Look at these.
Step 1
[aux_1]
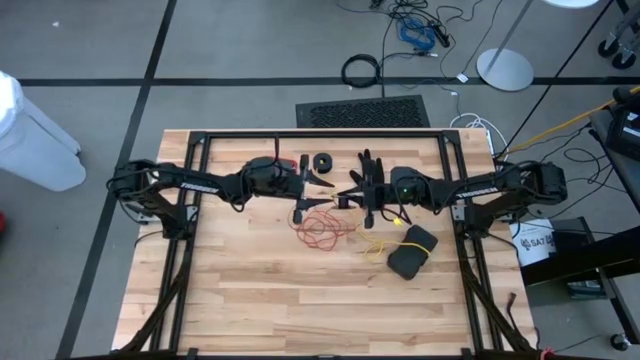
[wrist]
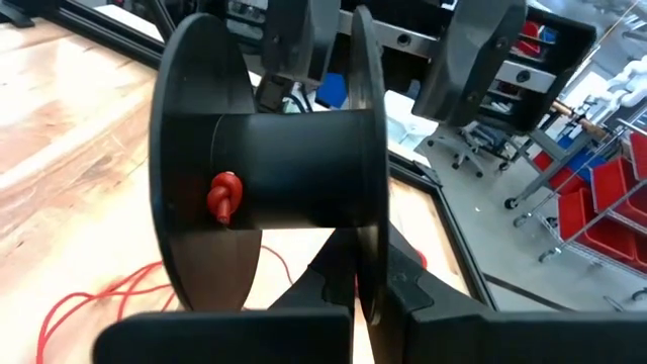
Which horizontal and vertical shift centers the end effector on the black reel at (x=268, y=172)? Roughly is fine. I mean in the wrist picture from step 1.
3 centimeters to the left / 3 centimeters up
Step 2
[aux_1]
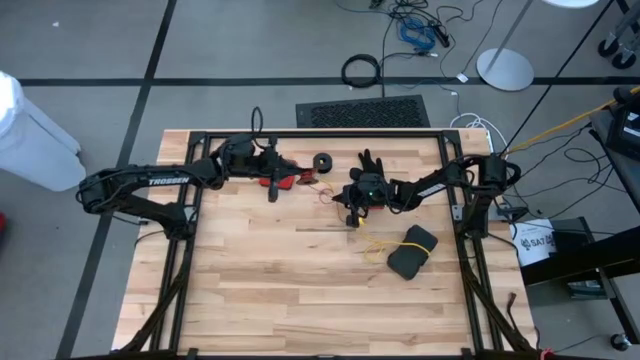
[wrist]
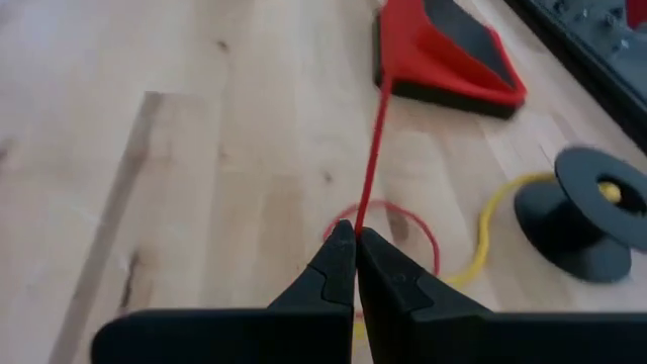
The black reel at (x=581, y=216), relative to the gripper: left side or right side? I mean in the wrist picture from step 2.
Right
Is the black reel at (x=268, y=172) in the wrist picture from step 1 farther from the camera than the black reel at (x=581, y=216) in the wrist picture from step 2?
No
